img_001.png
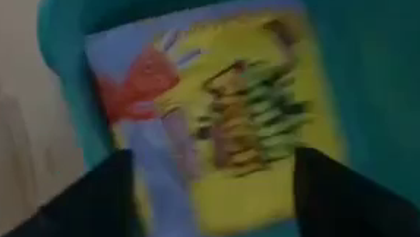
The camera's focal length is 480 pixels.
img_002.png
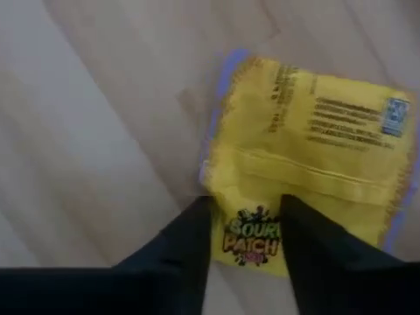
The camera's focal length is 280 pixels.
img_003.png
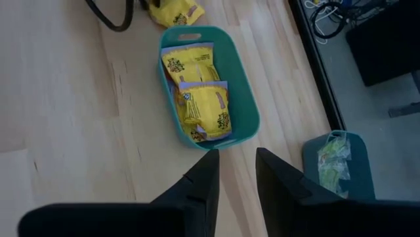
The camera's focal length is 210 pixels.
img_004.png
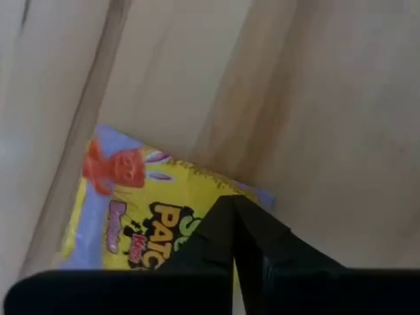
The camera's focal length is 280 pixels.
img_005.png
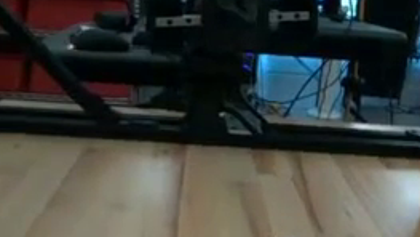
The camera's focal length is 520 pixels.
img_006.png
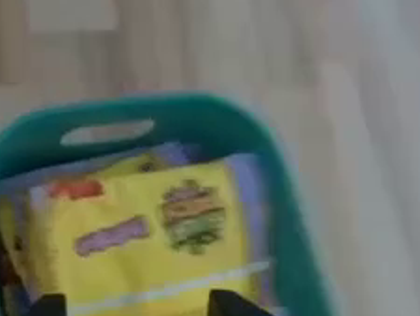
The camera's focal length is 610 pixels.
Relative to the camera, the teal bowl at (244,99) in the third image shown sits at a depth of 297 mm.
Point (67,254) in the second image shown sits 104 mm from the camera.
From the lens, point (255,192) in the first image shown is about 155 mm away.
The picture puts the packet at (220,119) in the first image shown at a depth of 149 mm.
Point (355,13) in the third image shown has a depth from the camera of 2230 mm.
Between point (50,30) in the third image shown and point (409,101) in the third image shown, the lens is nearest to point (50,30) in the third image shown.
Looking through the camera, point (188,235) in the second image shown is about 73 mm away.
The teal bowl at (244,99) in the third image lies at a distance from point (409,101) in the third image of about 3074 mm.
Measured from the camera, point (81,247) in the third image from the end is 125 mm away.
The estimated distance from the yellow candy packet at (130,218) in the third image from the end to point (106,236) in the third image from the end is 15 mm.
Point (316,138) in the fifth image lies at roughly 779 mm from the camera.
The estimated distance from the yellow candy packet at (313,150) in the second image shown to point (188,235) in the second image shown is 51 mm.
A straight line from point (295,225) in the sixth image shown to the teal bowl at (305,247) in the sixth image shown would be 8 mm long.
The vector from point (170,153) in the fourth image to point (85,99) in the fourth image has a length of 43 mm.
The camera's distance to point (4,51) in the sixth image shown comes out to 250 mm.
